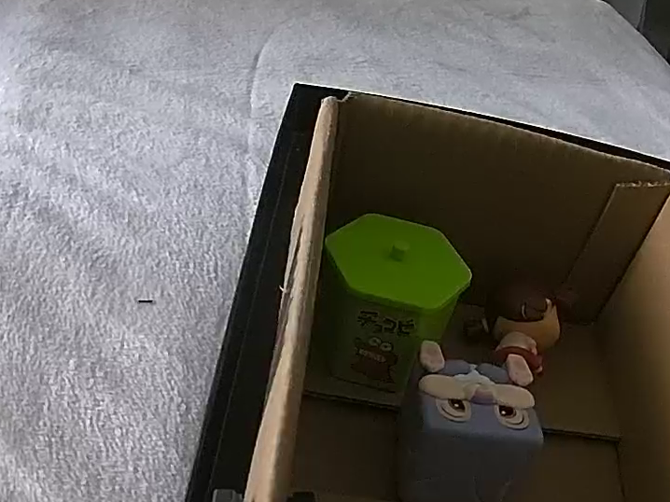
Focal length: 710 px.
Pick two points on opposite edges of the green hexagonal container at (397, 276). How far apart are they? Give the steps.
Actual size ≈ 6.0 cm
Edges: (366, 385), (407, 221)
Apparent size = √((407 - 366)² + (385 - 221)²) = 169 px
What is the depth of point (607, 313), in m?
0.267
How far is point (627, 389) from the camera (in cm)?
24.1
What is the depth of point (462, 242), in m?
0.265
